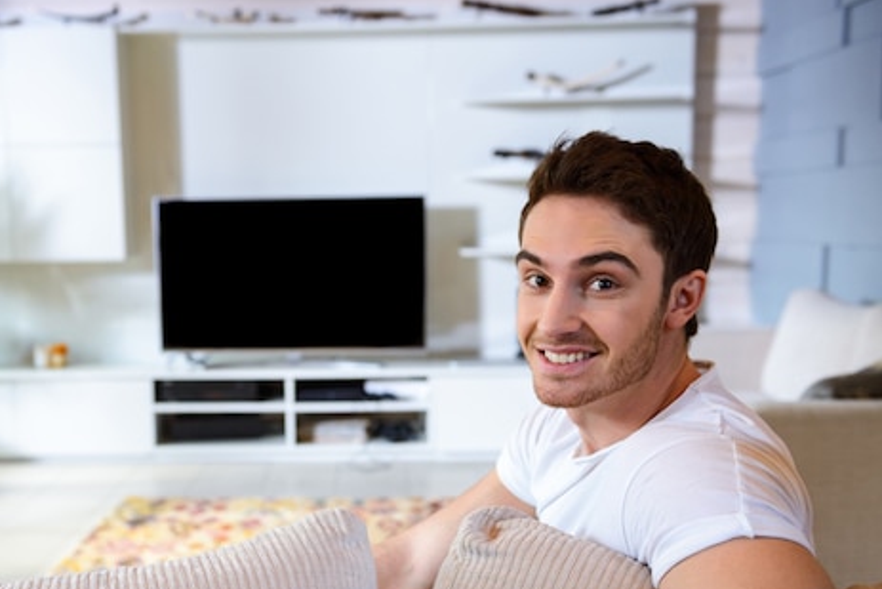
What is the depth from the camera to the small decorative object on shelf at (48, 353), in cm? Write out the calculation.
Edges: (32, 355), (68, 355)
Physical size across the view ≈ 17.9 cm
Apparent size = 68 − 32 = 36 px
Focal length ≈ 1060 px
Depth = focal length × physical size ÷ apparent size = 1060 × 17.9 ÷ 36 = 527.1 cm
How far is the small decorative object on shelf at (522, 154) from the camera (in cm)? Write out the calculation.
Edges: (491, 152), (545, 155)
Physical size across the view ≈ 26.1 cm
Apparent size = √((545 − 491)² + (155 − 152)²) = 54 px
Depth = focal length × physical size ÷ apparent size = 1060 × 26.1 ÷ 54 = 512.3 cm
